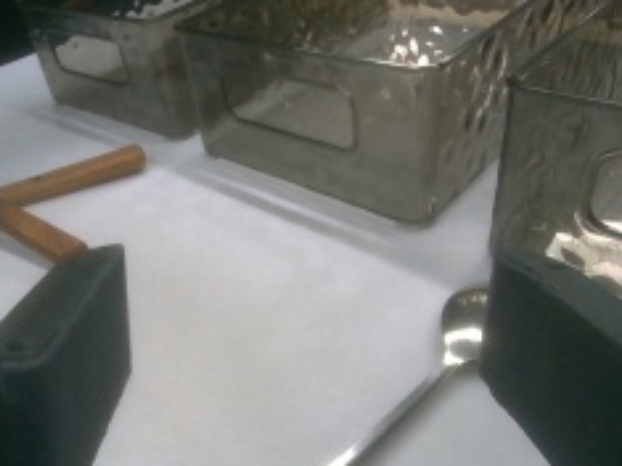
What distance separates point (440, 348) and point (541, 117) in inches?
3.41

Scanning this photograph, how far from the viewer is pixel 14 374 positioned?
61 millimetres

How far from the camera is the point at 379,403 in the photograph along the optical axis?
0.20 m

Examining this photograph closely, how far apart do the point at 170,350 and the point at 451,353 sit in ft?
0.34

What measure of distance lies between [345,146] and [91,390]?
21.0cm

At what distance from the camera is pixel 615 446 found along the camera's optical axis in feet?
0.25

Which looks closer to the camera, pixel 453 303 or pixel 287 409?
pixel 287 409

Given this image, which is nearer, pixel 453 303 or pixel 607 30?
pixel 453 303

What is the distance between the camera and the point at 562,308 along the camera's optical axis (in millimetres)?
85

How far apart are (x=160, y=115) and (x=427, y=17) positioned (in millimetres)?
251

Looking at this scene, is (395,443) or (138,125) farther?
(138,125)

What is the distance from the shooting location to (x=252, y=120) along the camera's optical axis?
0.974ft

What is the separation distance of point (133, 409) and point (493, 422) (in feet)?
0.40

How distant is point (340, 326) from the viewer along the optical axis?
0.736 ft

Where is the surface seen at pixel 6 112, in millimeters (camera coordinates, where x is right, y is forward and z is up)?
(-236, 425, 94)

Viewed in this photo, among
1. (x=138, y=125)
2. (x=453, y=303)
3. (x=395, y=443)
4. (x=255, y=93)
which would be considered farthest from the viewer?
(x=138, y=125)

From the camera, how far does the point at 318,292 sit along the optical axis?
24.1 centimetres

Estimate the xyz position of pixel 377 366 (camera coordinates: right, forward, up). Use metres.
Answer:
(0.023, 0.208, -0.048)

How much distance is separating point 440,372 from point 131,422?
10.9 cm

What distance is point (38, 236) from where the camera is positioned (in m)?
0.27

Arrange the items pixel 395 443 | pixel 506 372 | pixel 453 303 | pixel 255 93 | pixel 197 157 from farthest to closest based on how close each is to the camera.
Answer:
pixel 197 157, pixel 255 93, pixel 453 303, pixel 395 443, pixel 506 372

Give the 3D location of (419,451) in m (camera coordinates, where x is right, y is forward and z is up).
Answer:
(0.033, 0.180, -0.068)

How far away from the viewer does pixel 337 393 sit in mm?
199
